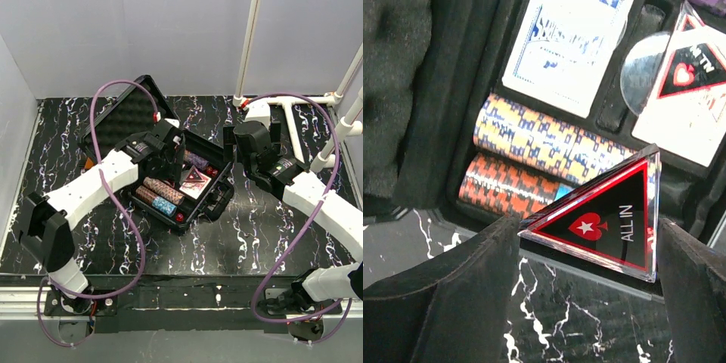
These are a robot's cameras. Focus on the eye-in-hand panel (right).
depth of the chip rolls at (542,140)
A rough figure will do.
roughly 233 mm
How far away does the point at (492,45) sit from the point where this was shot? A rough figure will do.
roughly 225 mm
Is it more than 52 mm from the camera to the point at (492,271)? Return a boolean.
true
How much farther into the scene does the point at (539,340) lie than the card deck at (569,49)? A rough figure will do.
roughly 105 mm
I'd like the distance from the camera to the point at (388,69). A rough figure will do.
roughly 209 mm
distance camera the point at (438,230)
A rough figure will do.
roughly 313 mm
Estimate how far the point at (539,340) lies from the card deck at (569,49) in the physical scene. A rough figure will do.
roughly 276 mm
